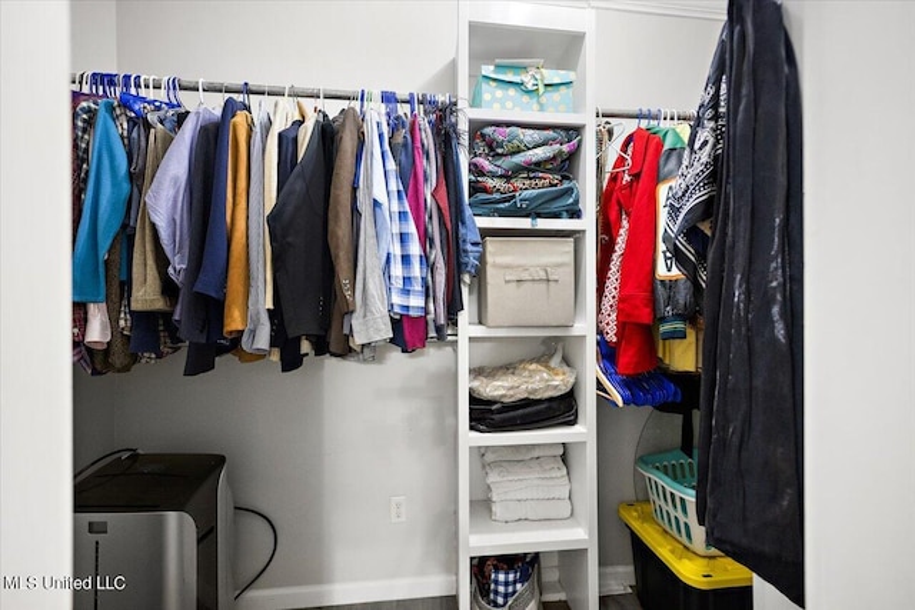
The white plastic bag seen at (523, 379) is at a depth of 1.84 m.
The plastic laundry basket seen at (675, 497) is at a depth of 1.77 m.
The red garment is at a depth of 1.66 m.
The metal closet rod seen at (239, 86) is at a depth of 1.67 m.
The estimate for the length of the red garment is 0.78 m.
